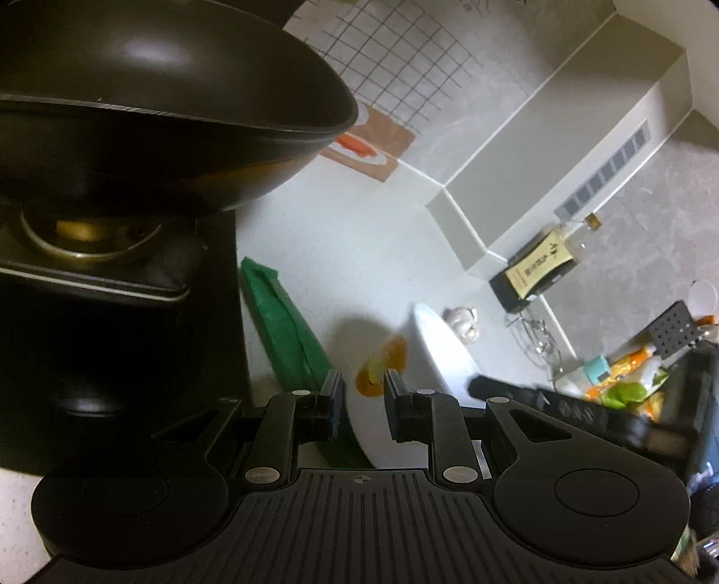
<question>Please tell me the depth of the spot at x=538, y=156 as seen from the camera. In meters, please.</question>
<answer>0.537 meters</answer>
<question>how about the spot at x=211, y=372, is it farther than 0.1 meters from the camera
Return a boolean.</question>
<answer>true</answer>
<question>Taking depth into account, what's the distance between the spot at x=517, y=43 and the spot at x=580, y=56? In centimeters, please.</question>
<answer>16.6 centimeters</answer>
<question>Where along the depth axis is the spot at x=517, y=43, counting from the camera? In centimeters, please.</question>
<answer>43.6 centimeters</answer>
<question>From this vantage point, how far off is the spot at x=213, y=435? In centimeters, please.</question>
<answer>7.2 centimeters</answer>
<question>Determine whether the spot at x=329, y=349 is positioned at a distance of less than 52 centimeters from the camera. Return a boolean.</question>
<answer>true</answer>
